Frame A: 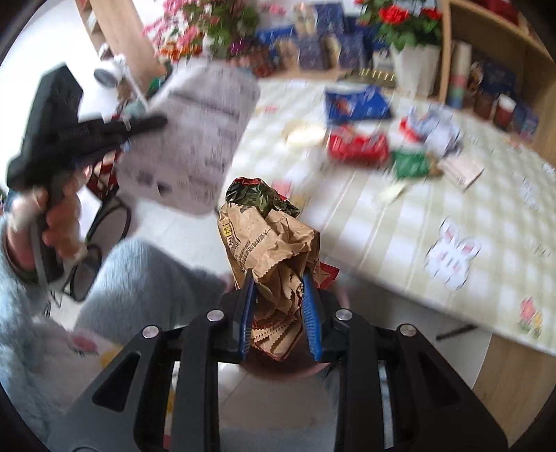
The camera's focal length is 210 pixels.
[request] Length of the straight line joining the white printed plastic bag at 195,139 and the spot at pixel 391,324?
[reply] 28.9 in
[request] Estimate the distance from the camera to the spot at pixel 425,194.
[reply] 10.7 in
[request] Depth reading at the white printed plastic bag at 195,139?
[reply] 7.6 in
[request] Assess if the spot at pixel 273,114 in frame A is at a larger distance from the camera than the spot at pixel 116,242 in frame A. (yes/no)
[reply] no
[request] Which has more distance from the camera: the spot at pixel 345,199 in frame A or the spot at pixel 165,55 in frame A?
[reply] the spot at pixel 165,55 in frame A
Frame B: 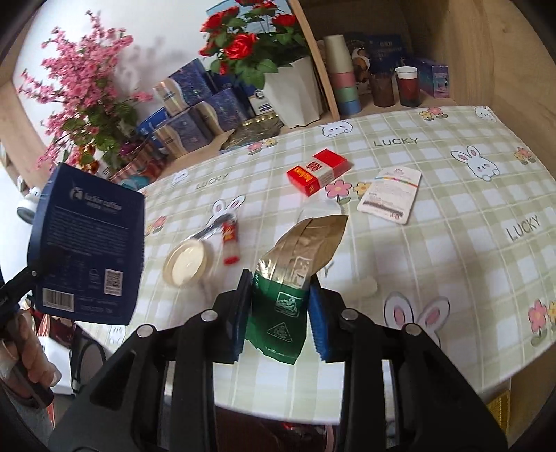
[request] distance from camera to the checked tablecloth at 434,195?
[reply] 9.4 in
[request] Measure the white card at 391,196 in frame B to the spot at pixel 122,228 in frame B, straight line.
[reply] 12.6 in
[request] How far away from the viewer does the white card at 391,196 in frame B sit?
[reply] 9.9 in
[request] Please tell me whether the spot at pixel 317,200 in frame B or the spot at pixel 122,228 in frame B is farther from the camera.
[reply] the spot at pixel 317,200 in frame B
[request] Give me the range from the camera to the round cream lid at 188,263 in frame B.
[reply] 13.1 in
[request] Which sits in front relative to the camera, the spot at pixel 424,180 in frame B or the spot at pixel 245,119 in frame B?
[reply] the spot at pixel 424,180 in frame B
